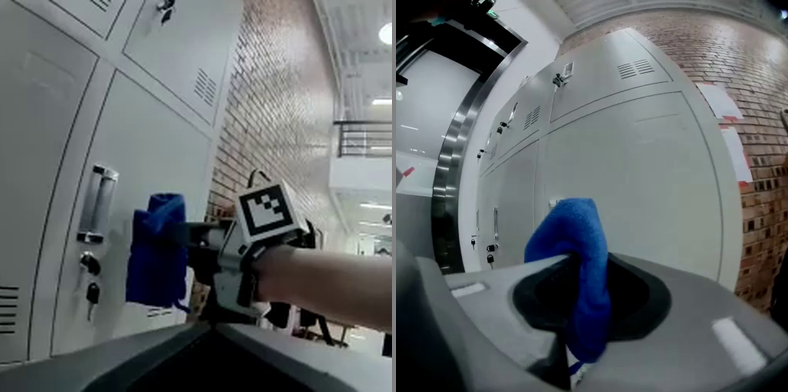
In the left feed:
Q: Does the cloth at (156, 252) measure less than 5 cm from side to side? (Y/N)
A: N
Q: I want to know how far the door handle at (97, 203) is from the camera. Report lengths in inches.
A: 12.7 in
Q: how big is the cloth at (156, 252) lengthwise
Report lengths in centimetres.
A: 16.1 cm
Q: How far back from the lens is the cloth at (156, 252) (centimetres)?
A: 33.4 cm
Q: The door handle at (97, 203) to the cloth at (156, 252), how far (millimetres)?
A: 106 mm
